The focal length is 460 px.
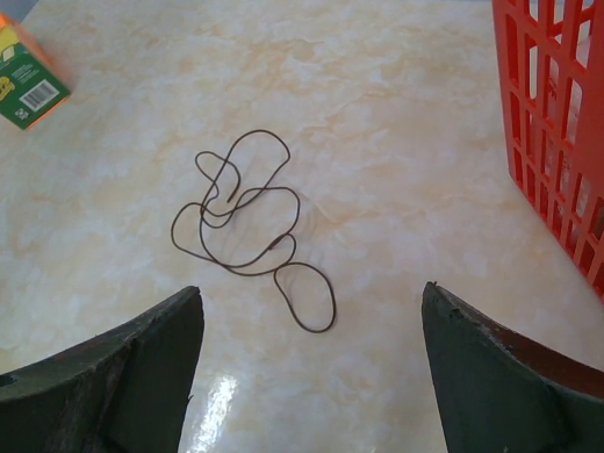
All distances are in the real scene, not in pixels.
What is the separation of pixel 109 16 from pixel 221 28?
186 millimetres

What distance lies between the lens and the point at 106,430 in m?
0.081

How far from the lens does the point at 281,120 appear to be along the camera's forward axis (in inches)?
17.00

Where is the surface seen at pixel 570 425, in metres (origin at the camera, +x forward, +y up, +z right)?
(0.061, -0.028, 0.038)

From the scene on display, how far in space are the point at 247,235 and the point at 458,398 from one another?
0.291 metres

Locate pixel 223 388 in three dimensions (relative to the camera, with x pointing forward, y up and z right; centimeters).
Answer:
(33.4, -11.9, -5.7)

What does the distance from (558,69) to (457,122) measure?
173mm

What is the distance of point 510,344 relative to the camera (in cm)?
9.3

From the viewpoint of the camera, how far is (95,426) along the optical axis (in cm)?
7.7

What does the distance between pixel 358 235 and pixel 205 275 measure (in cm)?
13.2

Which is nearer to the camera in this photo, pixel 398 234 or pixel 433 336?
pixel 433 336

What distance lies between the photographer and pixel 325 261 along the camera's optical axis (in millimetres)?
353

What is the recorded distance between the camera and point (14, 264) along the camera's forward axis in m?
0.458

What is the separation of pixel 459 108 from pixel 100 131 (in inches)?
14.76

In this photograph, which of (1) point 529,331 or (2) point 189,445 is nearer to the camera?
(1) point 529,331

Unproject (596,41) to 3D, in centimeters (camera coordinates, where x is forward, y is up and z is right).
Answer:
(14.8, 6.2, 9.9)

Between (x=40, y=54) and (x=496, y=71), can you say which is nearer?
(x=496, y=71)

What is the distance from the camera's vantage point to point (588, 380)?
0.241ft

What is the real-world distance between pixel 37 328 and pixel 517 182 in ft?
1.381

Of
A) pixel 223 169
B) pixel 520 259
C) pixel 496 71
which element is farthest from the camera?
pixel 223 169

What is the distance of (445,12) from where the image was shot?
0.428 meters

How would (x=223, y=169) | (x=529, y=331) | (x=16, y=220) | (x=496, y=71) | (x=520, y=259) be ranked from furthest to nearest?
(x=16, y=220) → (x=223, y=169) → (x=496, y=71) → (x=520, y=259) → (x=529, y=331)

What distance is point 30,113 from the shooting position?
0.541 m
